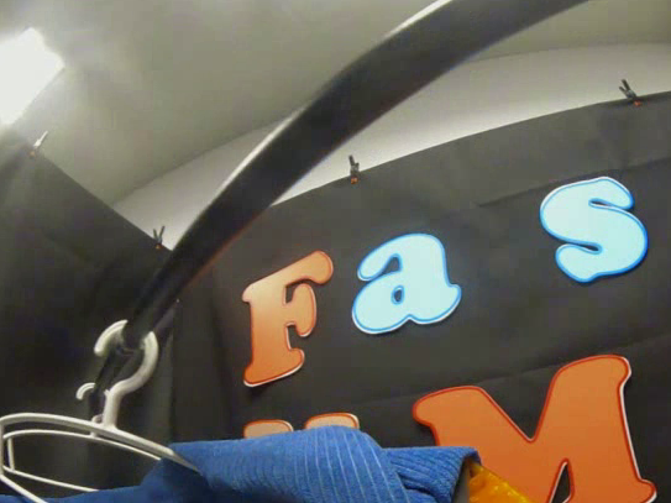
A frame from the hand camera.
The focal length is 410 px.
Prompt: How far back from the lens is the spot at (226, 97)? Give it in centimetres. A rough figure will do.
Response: 199 cm

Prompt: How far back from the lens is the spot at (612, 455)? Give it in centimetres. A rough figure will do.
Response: 39 cm

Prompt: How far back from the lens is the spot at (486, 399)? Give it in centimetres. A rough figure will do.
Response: 55 cm

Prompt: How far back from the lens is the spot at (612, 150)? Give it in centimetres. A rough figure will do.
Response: 68 cm

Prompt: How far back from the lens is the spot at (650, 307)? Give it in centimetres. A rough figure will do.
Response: 47 cm

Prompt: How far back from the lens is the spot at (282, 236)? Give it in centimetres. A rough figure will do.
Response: 104 cm

